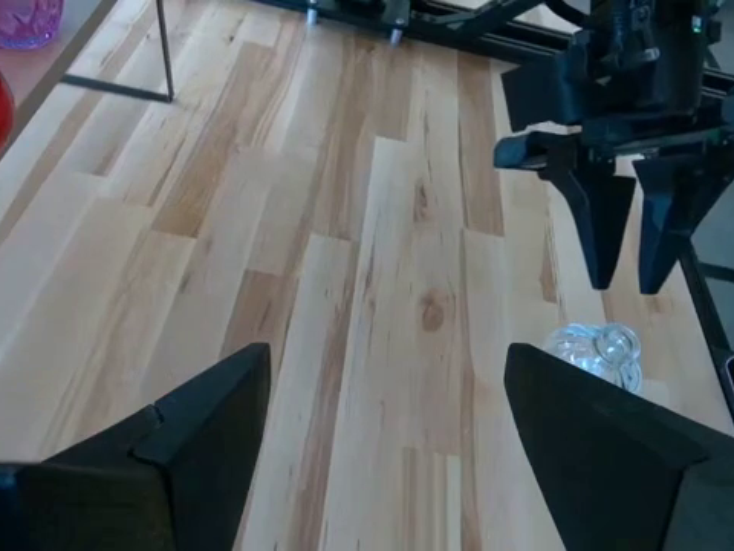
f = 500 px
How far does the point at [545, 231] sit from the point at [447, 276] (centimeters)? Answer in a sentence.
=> The distance of the point at [447, 276] from the point at [545, 231] is about 12 cm.
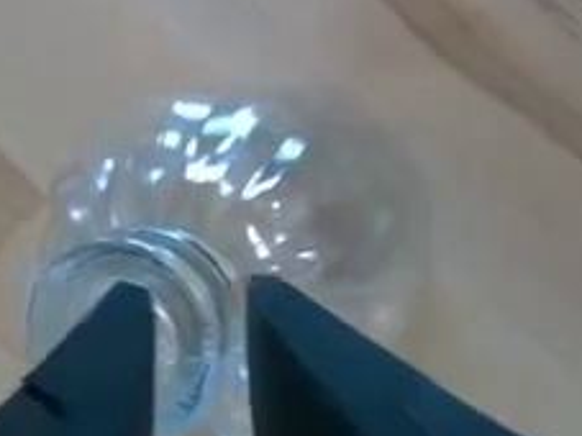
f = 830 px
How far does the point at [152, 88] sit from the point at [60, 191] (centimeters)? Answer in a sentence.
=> The distance of the point at [60, 191] from the point at [152, 88] is about 3 cm.
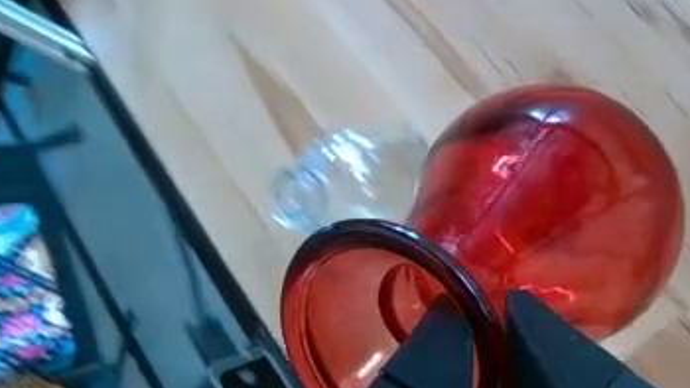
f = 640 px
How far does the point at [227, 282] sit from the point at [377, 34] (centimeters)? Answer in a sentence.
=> The distance of the point at [377, 34] from the point at [227, 282] is about 21 cm.
